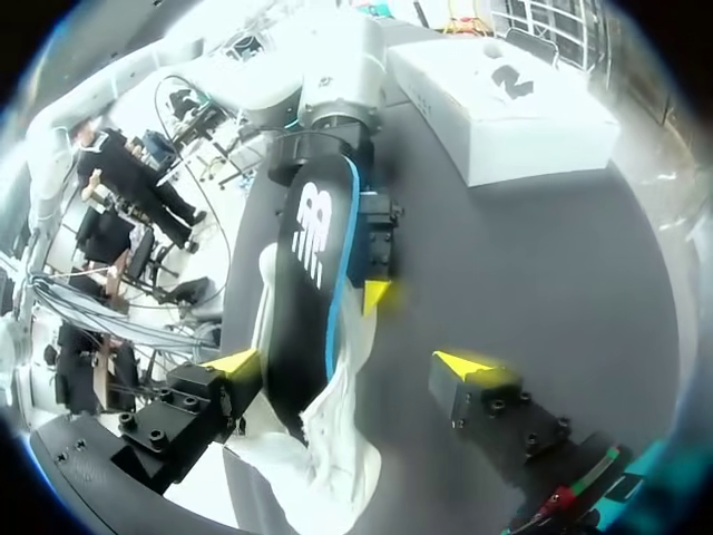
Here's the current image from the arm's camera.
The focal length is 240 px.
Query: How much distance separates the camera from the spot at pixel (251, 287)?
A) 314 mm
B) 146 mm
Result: A
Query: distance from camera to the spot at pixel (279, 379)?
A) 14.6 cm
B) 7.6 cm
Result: A
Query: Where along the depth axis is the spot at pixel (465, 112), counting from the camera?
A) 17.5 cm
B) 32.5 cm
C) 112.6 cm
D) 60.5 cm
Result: A
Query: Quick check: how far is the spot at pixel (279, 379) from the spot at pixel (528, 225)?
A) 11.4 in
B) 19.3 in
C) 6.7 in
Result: A
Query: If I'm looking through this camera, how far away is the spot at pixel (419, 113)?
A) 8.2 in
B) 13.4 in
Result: B
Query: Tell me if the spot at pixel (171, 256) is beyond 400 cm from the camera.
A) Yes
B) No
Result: B
